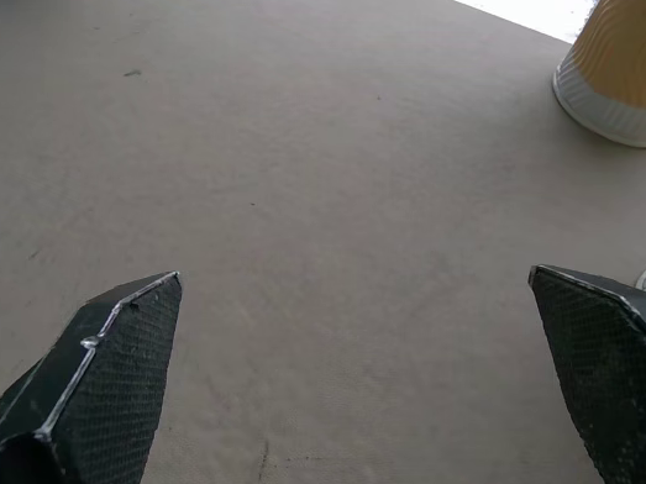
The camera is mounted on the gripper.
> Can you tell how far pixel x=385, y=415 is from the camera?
around 0.146 m
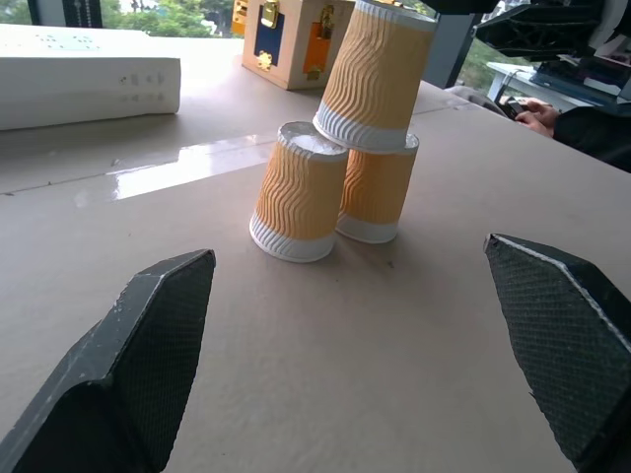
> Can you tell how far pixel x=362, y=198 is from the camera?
around 0.313 m
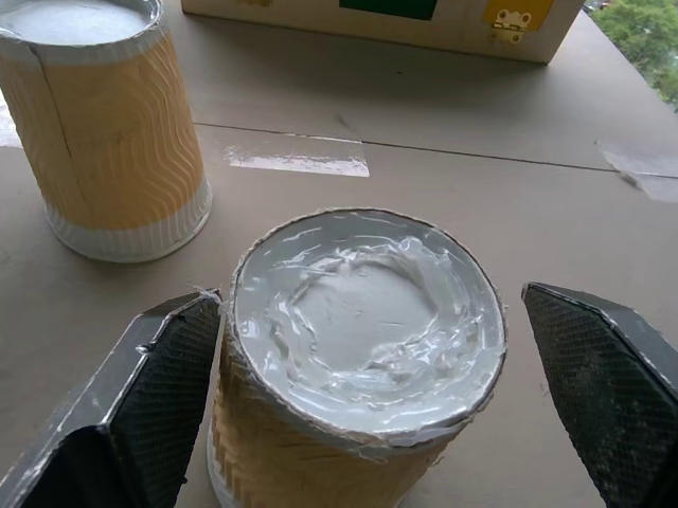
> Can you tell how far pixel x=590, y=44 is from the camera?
around 0.407 m
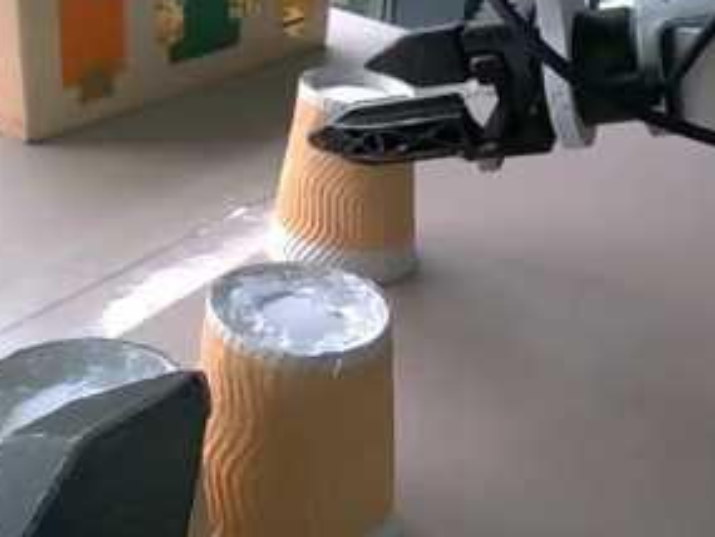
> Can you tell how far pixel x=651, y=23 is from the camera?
around 0.373 m
